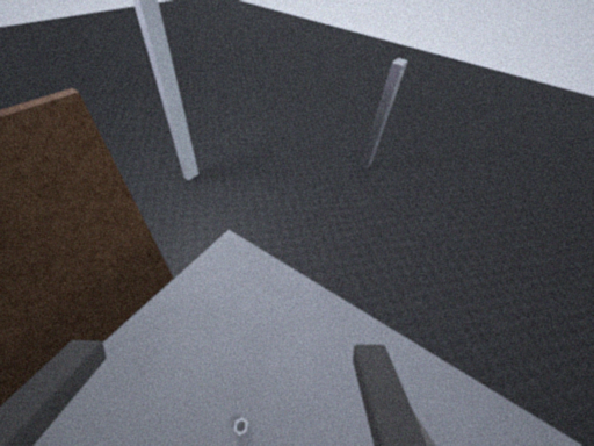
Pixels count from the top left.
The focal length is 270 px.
Give me the range from the camera to pixel <35, 141>. Write numbers in words.
Answer:
Forty-four centimetres
Give me the range from the camera to pixel <200, 135>. Write numbers in words.
Answer:
One hundred ninety-two centimetres
Give me the range from the camera to the nut at <237, 423>. Write numbers in words.
Answer:
Twenty-seven centimetres
Give me the range from the camera to pixel <224, 110>. Write numbers in words.
Answer:
Two hundred eighteen centimetres
Give me the range from the camera to pixel <181, 242>. Write numbers in words.
Answer:
One hundred thirty-two centimetres
